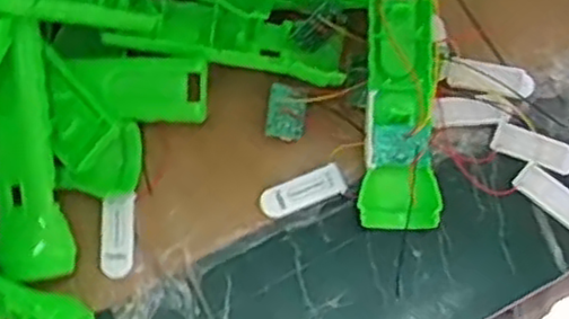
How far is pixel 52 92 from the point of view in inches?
18.88

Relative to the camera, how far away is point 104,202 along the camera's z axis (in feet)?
1.623

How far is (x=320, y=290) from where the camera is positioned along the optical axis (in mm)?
491

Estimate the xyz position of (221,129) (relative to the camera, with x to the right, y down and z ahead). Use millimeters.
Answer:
(-42, -21, 518)

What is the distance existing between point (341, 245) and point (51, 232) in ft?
0.602

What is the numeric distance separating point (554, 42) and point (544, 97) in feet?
0.140

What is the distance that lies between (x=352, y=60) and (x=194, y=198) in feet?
0.463

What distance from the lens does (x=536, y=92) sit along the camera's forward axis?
0.534m

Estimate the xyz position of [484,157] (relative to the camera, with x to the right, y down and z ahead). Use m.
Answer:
(0.137, -0.002, 0.524)

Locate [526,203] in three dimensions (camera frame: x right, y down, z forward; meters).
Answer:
(0.161, 0.029, 0.509)

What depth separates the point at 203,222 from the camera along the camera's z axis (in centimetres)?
50.6

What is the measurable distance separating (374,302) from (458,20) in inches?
8.44

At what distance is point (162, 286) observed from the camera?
0.490 m

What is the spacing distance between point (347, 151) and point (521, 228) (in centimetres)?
12.6

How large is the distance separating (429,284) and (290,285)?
90 mm

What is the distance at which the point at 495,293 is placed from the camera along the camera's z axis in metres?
0.489

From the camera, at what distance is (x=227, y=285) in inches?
19.45

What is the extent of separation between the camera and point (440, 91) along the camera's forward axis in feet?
1.748
